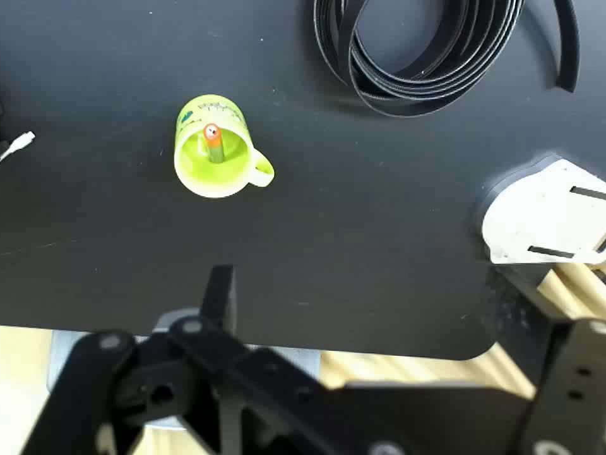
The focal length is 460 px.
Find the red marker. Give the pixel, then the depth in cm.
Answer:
(214,143), 47.4 cm

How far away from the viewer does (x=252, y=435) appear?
3.96 inches

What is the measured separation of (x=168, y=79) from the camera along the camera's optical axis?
52.1 centimetres

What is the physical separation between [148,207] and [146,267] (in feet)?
0.336

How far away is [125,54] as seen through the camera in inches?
19.53

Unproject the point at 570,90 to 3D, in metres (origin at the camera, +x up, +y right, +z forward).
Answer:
(0.178, 0.345, 0.623)

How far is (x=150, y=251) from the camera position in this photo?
646 mm

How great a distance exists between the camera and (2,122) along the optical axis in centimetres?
50.7

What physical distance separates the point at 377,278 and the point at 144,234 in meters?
0.373

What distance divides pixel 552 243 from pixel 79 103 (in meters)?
0.676

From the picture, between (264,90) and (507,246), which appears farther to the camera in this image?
(507,246)

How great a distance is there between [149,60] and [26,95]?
14.2 centimetres

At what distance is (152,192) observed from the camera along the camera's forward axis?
0.596 m

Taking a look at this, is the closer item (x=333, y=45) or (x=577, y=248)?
(x=333, y=45)

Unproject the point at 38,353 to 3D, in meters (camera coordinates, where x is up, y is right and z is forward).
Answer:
(-0.199, -0.418, 0.707)

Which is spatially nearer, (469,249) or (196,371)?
(196,371)

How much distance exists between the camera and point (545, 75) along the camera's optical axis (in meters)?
0.622

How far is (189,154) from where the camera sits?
54.1cm

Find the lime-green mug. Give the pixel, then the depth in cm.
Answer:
(191, 167), 53.6 cm
